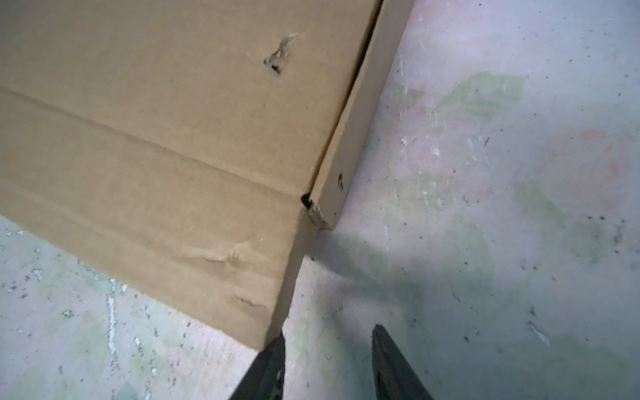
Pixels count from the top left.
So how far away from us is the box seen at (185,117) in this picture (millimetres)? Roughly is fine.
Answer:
Around 97 mm.
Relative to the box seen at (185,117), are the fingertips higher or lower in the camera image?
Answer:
Lower.
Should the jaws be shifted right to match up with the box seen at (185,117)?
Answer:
No
